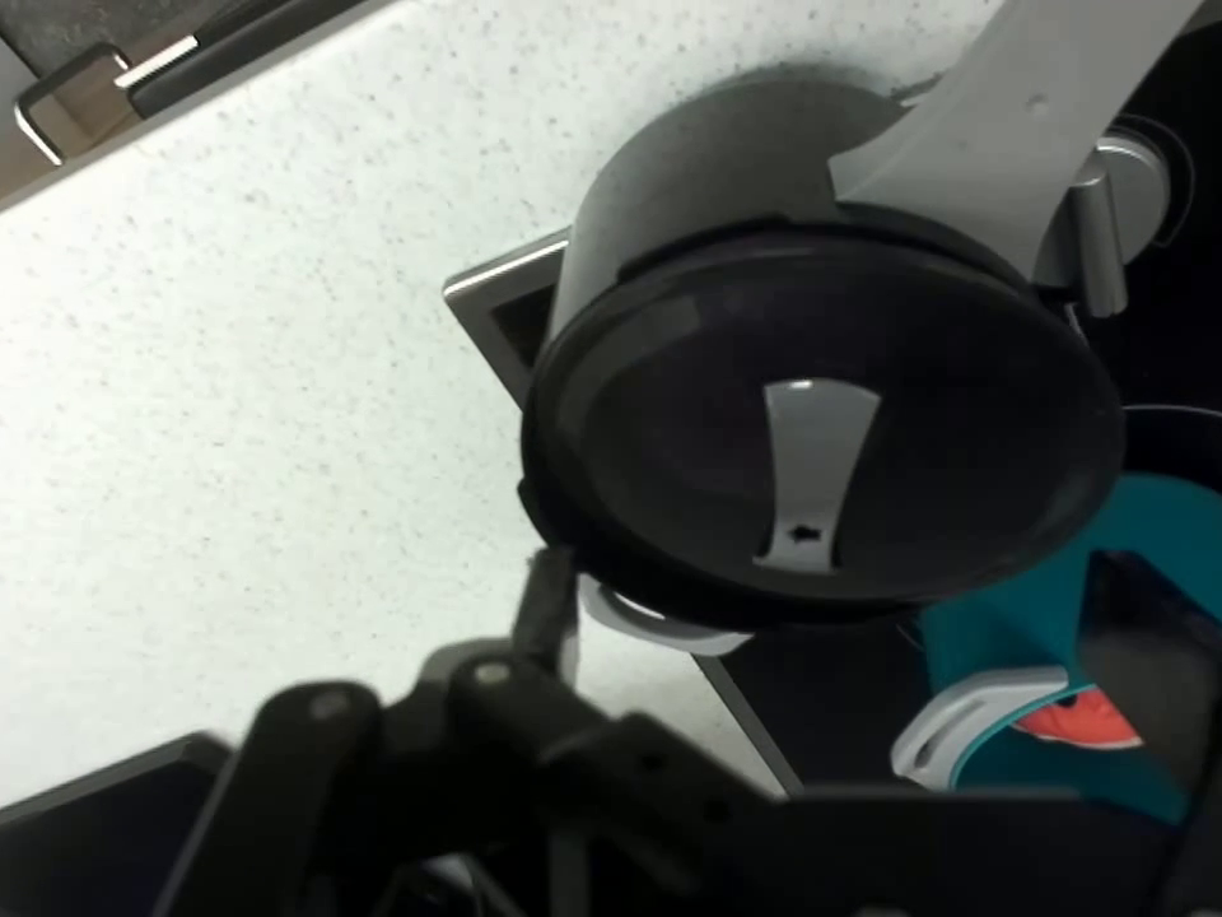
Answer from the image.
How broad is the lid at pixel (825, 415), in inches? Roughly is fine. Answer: 4 inches
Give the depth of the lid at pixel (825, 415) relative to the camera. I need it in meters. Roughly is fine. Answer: 0.16 meters
